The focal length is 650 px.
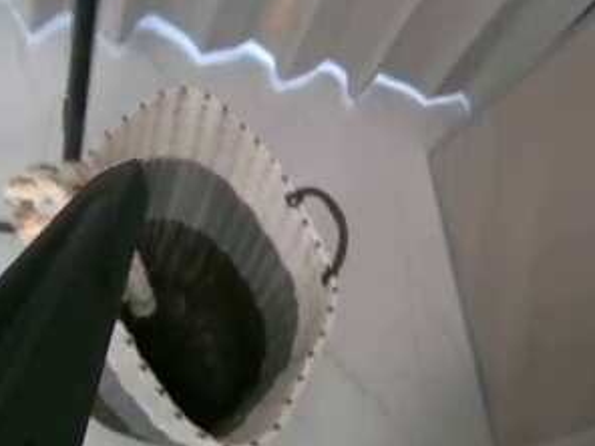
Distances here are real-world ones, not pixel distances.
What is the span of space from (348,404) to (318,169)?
1.804ft

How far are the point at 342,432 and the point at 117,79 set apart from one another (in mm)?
910

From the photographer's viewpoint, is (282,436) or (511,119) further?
(511,119)

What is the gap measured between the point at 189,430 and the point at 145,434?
0.248 m

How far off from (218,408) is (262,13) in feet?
2.960

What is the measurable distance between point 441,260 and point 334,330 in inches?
13.75

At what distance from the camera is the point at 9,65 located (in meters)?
1.414

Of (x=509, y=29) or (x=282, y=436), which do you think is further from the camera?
(x=509, y=29)

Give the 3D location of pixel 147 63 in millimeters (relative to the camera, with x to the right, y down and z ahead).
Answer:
(-345, -374, 1521)

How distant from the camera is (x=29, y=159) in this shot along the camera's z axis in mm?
1333

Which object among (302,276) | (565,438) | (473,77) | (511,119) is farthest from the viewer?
(473,77)

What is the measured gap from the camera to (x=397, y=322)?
4.717 ft

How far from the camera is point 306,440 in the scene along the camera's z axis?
1256 millimetres

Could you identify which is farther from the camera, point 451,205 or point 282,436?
point 451,205

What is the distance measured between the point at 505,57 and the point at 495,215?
0.473m

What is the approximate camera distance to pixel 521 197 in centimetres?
140.2

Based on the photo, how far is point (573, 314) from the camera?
4.033ft

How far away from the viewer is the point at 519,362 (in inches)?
52.77

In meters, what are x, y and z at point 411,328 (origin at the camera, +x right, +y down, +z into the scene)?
(0.257, 0.235, 1.444)

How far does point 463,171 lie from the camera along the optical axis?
62.52 inches

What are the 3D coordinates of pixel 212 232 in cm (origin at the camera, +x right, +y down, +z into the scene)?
(-15.3, 1.5, 120.0)

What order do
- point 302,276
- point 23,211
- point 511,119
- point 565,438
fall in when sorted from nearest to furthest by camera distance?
point 23,211
point 302,276
point 565,438
point 511,119

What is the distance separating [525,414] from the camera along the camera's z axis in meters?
1.305
